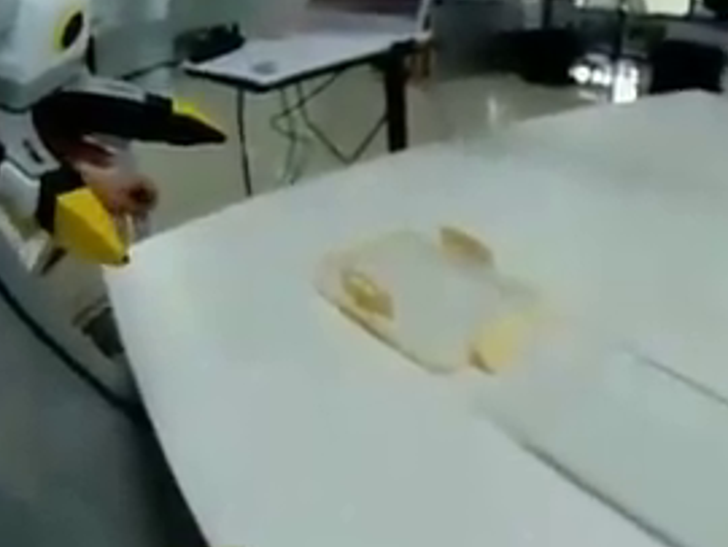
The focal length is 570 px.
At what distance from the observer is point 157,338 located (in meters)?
0.45

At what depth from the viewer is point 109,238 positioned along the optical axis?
0.896 ft

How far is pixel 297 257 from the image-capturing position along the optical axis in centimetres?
52.5

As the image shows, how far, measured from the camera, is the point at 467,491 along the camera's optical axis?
270 millimetres

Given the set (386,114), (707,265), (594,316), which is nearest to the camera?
(594,316)

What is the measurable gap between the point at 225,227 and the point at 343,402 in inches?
13.09

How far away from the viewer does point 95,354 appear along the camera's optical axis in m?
0.38

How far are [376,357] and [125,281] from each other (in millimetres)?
309

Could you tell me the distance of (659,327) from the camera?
14.02 inches

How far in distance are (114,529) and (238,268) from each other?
11.45 inches

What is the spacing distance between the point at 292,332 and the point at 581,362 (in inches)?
8.15

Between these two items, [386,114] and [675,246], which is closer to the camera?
[675,246]

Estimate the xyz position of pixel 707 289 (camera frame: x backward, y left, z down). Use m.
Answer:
(-0.388, -0.266, 0.010)

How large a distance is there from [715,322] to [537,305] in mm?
133

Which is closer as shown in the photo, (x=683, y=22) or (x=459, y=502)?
(x=459, y=502)

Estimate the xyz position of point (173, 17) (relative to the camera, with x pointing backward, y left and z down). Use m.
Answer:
(-5.084, 2.078, -2.453)

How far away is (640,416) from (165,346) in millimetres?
349

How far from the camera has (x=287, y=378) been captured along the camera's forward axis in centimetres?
37.6

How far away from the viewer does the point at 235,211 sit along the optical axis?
0.66 metres

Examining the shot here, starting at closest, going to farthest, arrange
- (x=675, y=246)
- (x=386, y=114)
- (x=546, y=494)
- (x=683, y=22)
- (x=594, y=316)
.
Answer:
(x=546, y=494) < (x=594, y=316) < (x=675, y=246) < (x=386, y=114) < (x=683, y=22)

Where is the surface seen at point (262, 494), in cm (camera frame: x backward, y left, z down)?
(-29.2, 6.1, 11.5)

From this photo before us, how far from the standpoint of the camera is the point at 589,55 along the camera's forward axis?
4718mm

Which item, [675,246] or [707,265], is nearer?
[707,265]
